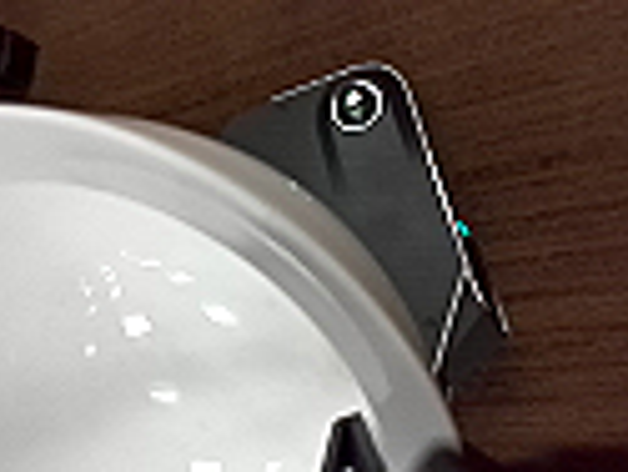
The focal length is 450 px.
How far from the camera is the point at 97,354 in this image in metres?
0.17

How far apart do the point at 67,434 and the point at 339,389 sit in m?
0.11

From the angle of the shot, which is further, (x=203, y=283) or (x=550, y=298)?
(x=550, y=298)

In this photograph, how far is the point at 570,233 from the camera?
0.68 metres

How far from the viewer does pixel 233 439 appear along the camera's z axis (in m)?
0.17

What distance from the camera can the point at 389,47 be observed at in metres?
0.79

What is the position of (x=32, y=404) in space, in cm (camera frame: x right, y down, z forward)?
(-10.5, 6.3, 17.0)

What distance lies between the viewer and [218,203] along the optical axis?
110 millimetres

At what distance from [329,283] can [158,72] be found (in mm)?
1028

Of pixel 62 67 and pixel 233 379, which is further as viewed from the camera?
pixel 62 67

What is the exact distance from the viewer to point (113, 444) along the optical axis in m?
0.17

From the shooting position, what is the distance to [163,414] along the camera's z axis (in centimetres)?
16.9

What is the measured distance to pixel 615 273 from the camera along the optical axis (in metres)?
0.66

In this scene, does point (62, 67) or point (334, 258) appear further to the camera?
point (62, 67)

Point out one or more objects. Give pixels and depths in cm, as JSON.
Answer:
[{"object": "pale white bowl", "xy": [108, 313], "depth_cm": 16.5}]

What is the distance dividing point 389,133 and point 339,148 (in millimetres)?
63

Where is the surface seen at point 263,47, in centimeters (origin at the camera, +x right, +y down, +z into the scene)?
(-9.7, -36.5, 87.7)

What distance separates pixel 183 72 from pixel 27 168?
92.9cm
